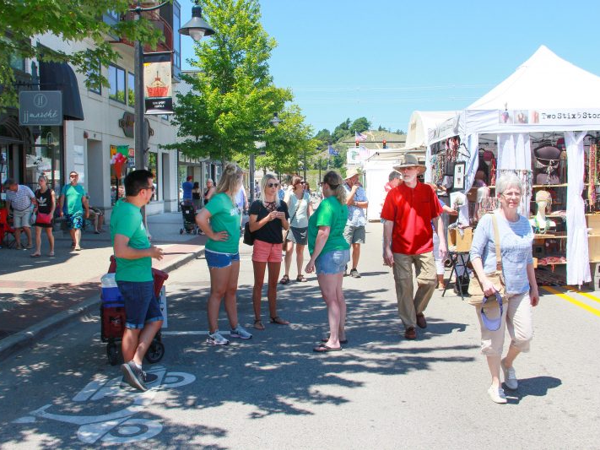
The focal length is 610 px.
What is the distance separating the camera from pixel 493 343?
4475 mm

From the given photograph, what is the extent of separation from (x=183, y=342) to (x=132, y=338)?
1531mm

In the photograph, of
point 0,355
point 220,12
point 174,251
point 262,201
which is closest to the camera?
point 0,355

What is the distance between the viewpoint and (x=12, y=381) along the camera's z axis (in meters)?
5.11

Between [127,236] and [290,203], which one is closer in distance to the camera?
[127,236]

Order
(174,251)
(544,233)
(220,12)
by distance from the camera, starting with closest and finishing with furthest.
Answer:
1. (544,233)
2. (174,251)
3. (220,12)

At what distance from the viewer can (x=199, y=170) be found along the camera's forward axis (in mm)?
38613

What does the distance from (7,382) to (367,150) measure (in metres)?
34.2

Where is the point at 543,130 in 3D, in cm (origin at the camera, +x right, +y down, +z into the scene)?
(354, -137, 891)

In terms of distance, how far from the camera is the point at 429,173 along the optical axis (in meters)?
11.3

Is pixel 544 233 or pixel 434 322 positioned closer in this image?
pixel 434 322

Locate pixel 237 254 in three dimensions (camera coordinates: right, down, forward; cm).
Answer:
(-65, 31, 631)

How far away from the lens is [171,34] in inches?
1092

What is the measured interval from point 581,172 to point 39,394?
25.6 ft

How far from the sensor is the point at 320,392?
15.7ft

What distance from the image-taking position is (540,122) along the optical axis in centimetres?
891

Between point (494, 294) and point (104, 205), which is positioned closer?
point (494, 294)

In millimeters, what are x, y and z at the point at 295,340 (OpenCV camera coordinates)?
(-45, 1210, 6368)

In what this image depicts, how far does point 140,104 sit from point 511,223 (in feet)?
31.6

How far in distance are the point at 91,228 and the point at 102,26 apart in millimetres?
13933

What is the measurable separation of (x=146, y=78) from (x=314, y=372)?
1023 cm

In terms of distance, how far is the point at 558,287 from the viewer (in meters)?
9.70

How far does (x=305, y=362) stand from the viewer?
5.60 meters
